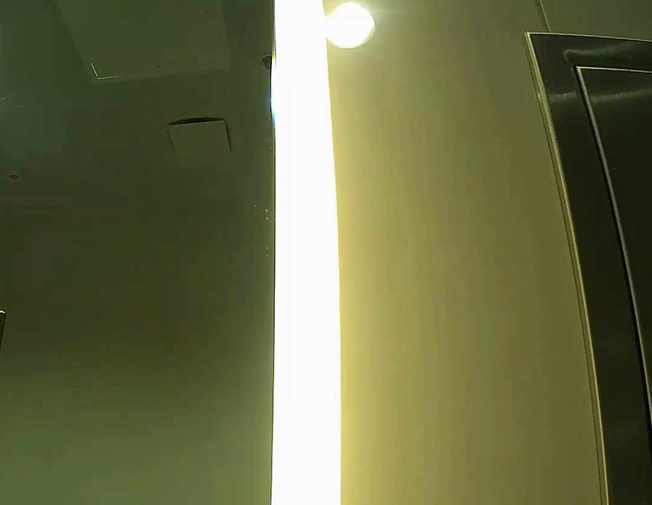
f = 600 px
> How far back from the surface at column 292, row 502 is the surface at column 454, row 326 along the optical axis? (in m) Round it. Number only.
0.05
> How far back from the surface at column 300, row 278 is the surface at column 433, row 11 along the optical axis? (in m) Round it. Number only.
0.10
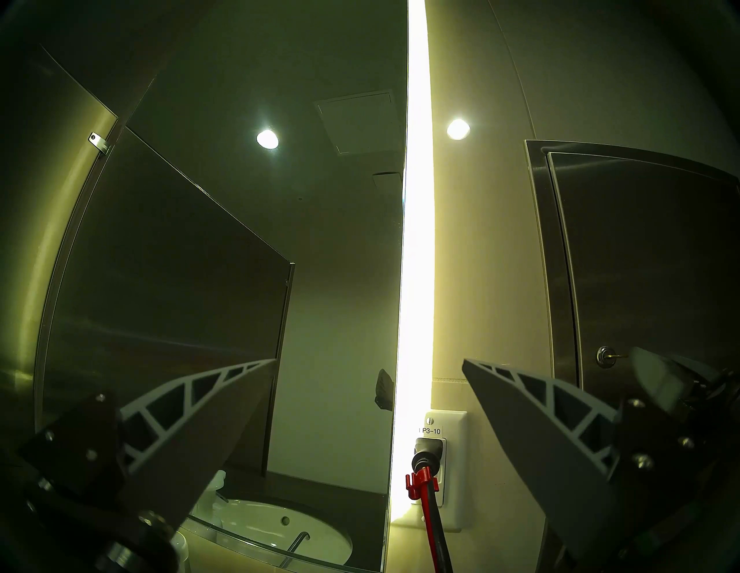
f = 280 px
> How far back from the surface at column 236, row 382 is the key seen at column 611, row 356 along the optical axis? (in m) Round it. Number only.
0.15
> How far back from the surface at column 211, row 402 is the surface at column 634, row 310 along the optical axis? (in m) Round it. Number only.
0.17
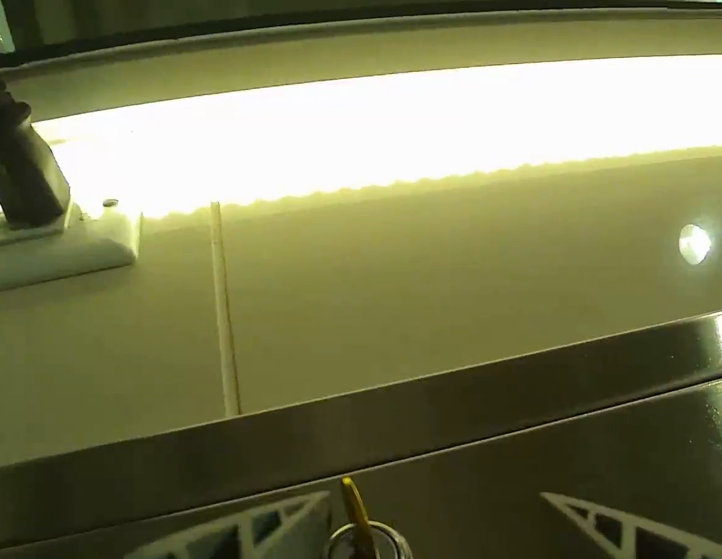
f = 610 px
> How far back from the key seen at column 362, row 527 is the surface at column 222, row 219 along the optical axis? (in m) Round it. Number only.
0.12
